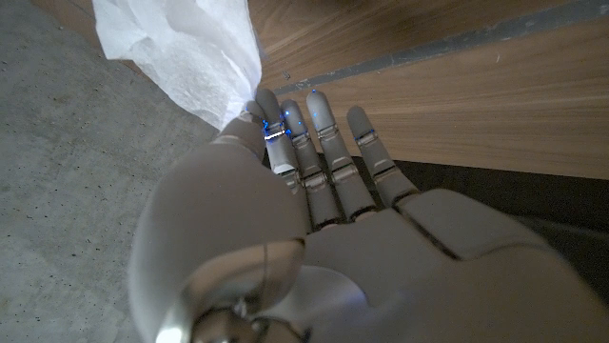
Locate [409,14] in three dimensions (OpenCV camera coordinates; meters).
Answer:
(0.106, -0.144, 0.205)

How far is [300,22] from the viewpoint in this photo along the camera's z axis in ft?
0.872

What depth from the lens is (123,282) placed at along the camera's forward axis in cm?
77.6

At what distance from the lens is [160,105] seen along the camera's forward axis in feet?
2.571

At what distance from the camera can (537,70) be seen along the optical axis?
20.1 centimetres

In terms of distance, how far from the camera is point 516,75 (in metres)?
0.213

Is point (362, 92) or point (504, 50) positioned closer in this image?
point (504, 50)

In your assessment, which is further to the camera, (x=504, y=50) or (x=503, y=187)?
(x=503, y=187)

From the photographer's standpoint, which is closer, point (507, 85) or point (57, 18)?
point (507, 85)

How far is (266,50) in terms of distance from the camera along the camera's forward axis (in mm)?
341

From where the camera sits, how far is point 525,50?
191mm

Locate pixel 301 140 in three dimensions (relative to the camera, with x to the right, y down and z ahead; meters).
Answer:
(0.001, -0.022, 0.137)

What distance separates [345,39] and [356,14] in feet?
0.110

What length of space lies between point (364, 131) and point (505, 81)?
20.8 centimetres

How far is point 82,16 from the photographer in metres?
0.510

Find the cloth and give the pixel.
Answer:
[181, 52]

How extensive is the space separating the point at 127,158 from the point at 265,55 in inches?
26.77

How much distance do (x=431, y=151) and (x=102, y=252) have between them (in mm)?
1020
